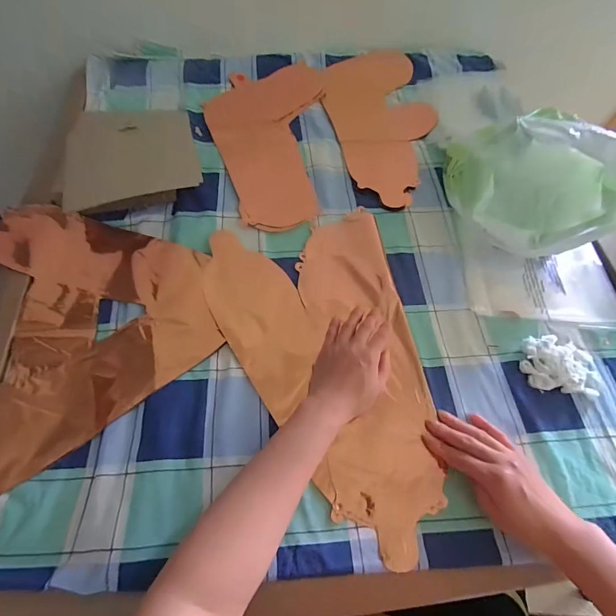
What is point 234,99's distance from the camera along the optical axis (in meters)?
0.699

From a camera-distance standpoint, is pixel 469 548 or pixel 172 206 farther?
pixel 172 206

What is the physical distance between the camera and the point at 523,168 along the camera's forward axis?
55.8 cm

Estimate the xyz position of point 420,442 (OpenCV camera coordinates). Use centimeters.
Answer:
(12.9, 15.4, 41.2)

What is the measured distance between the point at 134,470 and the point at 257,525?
0.153 meters

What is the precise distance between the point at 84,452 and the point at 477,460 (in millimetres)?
427

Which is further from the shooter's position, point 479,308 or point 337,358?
point 479,308

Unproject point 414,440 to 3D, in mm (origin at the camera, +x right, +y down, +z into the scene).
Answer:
(123, 152, 413)

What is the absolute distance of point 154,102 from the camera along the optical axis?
0.696m

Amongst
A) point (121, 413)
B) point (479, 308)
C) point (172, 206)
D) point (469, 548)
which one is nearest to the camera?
point (469, 548)

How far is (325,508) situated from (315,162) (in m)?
0.518

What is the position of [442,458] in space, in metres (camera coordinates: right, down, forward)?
(0.149, 0.167, 0.398)

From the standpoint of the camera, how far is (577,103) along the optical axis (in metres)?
1.071

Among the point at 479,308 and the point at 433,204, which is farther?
the point at 433,204

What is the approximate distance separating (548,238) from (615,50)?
2.880ft

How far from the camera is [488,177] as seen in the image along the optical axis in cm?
49.4

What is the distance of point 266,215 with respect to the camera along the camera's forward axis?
557 millimetres

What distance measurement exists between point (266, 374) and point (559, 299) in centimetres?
42.6

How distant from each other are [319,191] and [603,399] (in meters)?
0.481

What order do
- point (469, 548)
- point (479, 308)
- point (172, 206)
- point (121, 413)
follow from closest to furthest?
point (469, 548), point (121, 413), point (479, 308), point (172, 206)

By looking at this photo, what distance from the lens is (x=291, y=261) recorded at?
0.519 meters

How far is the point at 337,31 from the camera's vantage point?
802 mm

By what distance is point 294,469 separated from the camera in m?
0.355
